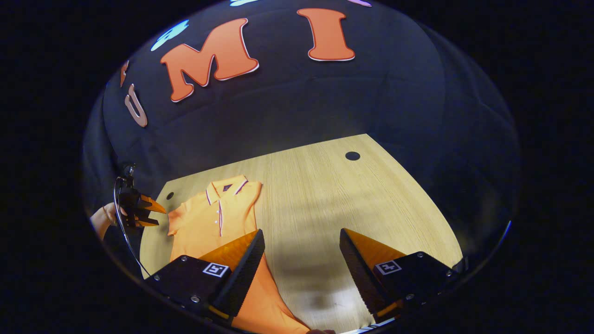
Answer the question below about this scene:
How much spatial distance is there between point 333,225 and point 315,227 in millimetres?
40

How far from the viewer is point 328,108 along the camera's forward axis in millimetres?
489

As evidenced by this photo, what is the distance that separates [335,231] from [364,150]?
36.9 centimetres

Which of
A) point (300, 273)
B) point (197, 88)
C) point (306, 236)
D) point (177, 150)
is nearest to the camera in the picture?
point (300, 273)

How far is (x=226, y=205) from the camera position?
41.4 centimetres

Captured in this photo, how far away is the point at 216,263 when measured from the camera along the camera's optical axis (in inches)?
2.64

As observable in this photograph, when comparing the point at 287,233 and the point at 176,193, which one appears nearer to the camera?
the point at 287,233

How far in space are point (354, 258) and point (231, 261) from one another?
0.299 feet

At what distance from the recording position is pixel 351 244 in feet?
0.351

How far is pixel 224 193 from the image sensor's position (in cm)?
46.8

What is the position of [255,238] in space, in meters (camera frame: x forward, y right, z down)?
(0.123, -0.040, 0.072)

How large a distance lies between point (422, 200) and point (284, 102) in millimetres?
536

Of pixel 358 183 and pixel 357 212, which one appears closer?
pixel 357 212

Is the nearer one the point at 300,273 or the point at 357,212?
the point at 300,273

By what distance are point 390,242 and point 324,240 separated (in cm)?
14.2

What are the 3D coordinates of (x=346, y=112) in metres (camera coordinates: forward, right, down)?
(0.508, 0.187, -0.251)

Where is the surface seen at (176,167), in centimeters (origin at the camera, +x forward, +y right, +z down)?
(58.4, -63.1, -2.1)

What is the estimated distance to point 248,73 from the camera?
35.0 centimetres

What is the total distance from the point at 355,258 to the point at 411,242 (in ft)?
0.815

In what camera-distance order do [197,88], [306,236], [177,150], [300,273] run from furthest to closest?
[177,150]
[197,88]
[306,236]
[300,273]

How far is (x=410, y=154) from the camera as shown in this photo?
55.3 cm

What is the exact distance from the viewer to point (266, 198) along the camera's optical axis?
42.0cm

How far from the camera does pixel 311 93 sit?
435 mm
